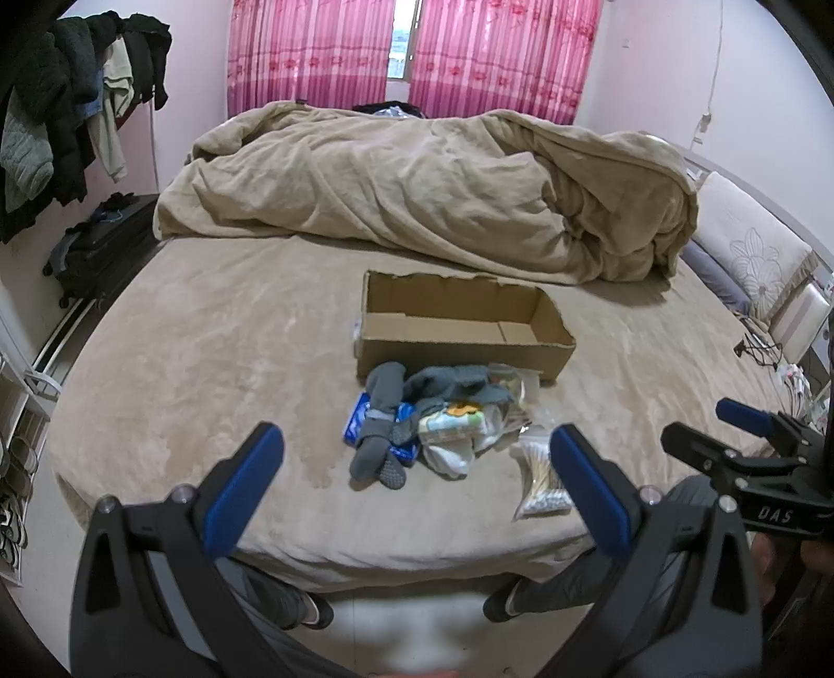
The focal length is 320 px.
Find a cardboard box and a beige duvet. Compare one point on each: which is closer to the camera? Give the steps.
Cardboard box: at (421, 321), depth ≈ 43.5 cm
Beige duvet: at (227, 335), depth ≈ 36.5 cm
Depths: 36.5 < 43.5
Closer: beige duvet
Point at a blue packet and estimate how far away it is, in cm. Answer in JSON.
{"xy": [406, 455], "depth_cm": 28.5}
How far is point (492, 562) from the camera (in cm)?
27.4
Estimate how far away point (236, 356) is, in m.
0.344
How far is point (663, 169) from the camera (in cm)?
37.1
